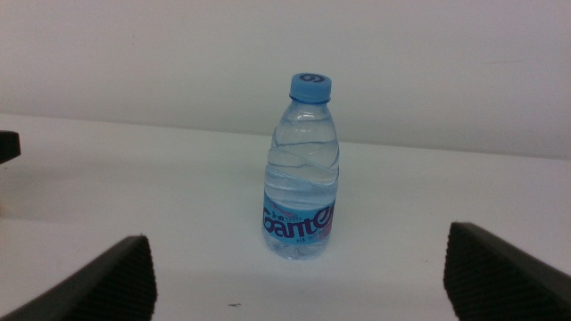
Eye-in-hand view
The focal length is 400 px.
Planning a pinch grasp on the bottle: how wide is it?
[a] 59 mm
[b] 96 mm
a
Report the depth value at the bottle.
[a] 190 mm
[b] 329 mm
b
